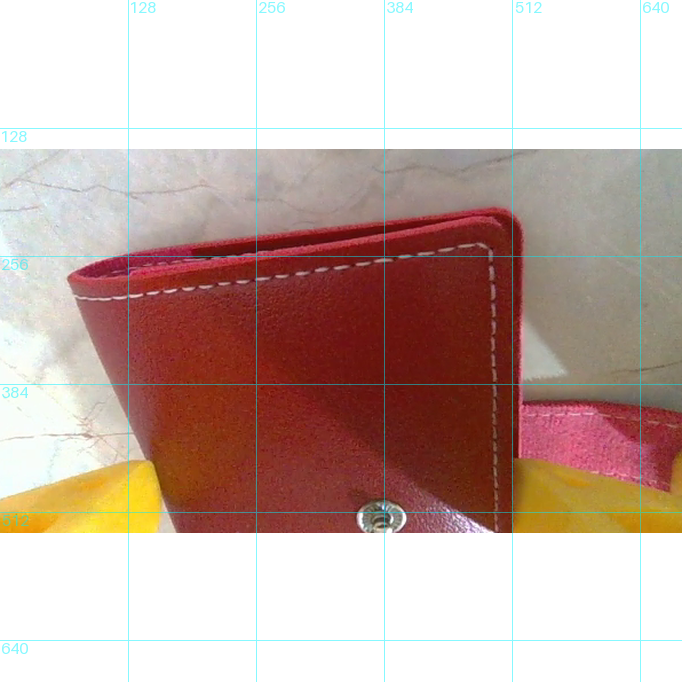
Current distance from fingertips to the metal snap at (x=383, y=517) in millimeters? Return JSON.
{"result_mm": 13}
